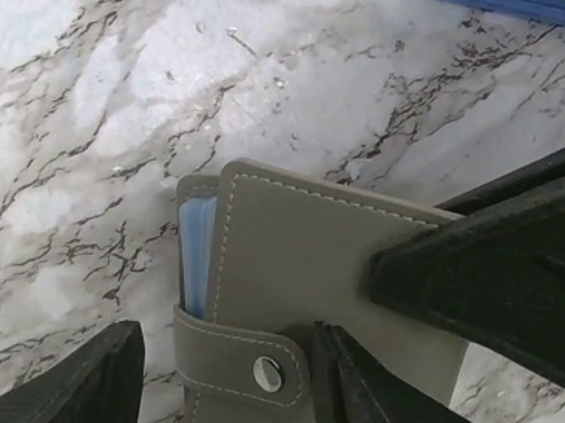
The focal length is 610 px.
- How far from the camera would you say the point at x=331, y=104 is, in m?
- 0.212 m from the camera.
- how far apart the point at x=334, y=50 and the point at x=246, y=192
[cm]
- About 8.6 cm, straight-line.
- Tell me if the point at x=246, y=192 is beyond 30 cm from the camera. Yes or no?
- no
